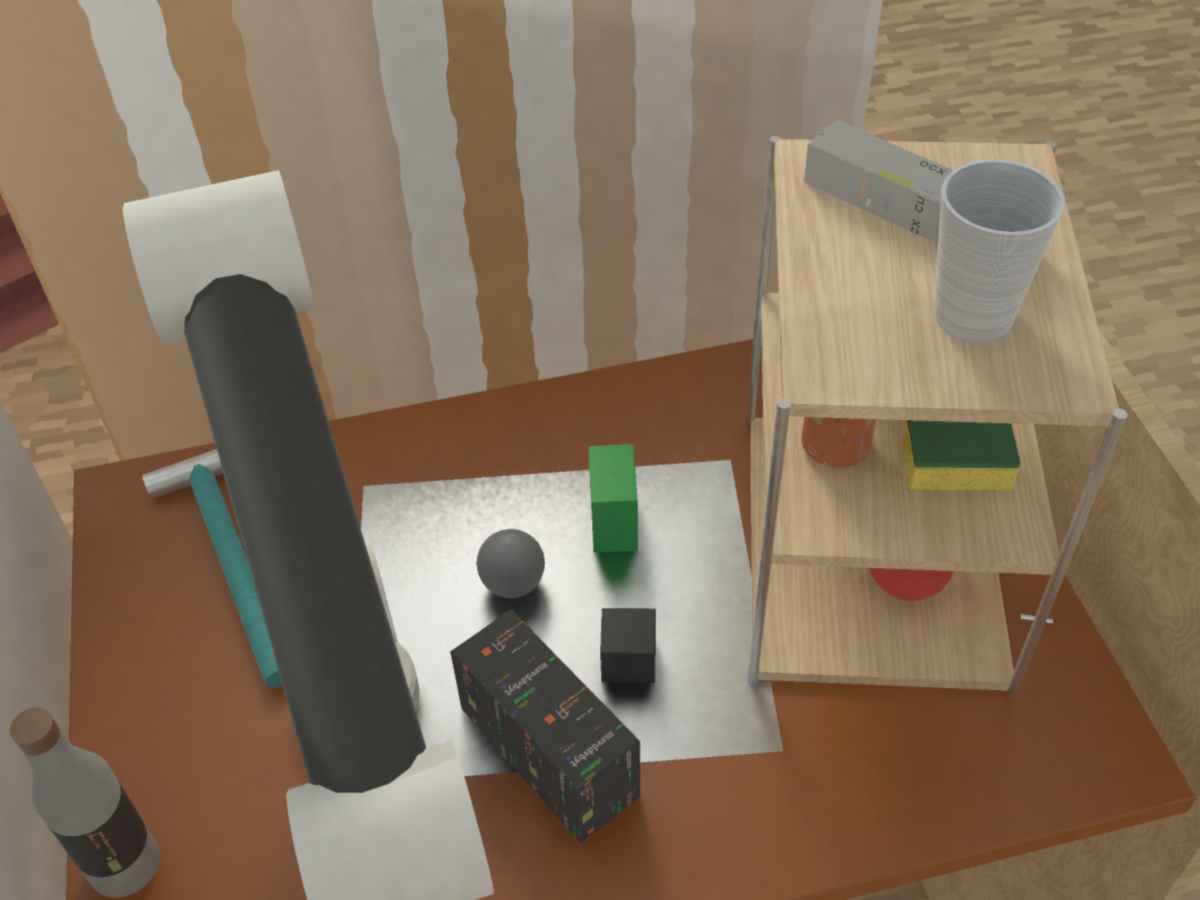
Which of the two, the box located at (613, 498) or the bottle located at (86, 807), is further from the camera?
=> The box
Estimate how far from the lens the cube located at (628, 645) is. Report lengths in feet.
=> 4.0 feet
Across, is the cube located at (628, 645) bigger than 0.1 feet? Answer yes or no.
=> Yes
The length of the box located at (613, 498) is what? Report lengths in feet.
=> 0.3 feet
